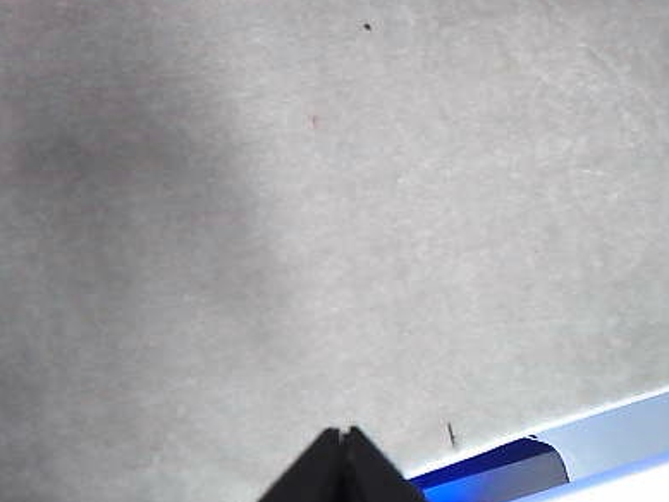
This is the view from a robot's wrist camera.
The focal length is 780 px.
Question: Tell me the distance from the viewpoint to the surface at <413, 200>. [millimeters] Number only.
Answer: 333

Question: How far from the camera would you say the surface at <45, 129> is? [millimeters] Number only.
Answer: 301

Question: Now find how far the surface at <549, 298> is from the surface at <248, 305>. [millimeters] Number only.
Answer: 132

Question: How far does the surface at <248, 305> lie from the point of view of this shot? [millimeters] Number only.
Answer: 306

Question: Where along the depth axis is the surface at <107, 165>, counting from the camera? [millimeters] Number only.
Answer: 304

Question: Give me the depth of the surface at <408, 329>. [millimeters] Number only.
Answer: 320

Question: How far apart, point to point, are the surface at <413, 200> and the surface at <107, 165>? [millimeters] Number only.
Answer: 125

